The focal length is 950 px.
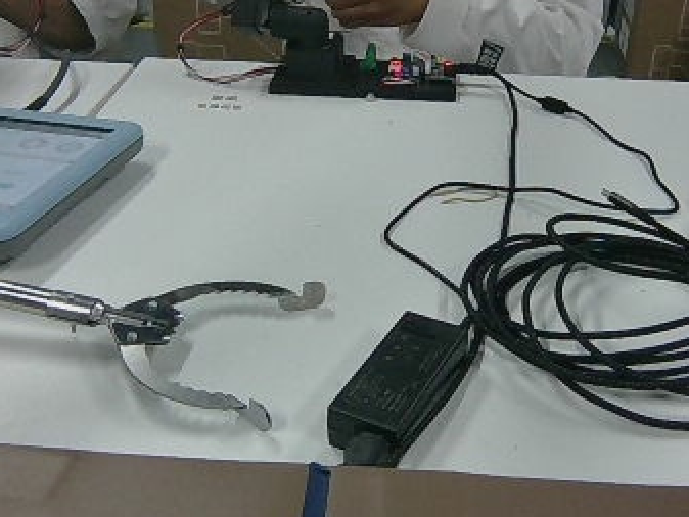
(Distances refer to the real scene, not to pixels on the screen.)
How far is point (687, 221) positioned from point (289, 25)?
0.458 meters

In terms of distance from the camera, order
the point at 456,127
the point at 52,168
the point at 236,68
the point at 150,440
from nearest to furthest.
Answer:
the point at 150,440 < the point at 52,168 < the point at 456,127 < the point at 236,68

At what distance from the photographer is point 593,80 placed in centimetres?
103.3

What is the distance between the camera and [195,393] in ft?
1.904

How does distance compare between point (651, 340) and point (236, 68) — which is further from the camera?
point (236, 68)

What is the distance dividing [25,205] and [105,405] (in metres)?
0.210

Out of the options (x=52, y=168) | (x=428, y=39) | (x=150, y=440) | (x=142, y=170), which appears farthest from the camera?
(x=428, y=39)

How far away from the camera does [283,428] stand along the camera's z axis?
57.4cm

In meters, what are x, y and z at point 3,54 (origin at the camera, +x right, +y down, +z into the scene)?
(-0.394, -0.237, 1.118)

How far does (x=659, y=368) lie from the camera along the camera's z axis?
60.2 centimetres

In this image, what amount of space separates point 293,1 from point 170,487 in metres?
0.737

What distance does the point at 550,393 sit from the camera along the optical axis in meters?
0.596

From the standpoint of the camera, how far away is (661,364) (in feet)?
1.988

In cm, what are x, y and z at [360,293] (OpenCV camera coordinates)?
(1.2, 2.5, 69.1)

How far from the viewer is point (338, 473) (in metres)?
0.437

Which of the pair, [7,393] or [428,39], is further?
[428,39]

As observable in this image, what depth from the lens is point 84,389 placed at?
23.92 inches

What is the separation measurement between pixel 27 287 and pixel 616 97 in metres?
0.640

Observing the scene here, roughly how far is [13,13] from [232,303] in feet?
2.361

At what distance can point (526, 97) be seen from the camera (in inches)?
38.91

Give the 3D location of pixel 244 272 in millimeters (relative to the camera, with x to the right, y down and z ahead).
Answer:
(-74, 10, 716)

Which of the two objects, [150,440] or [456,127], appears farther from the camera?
[456,127]
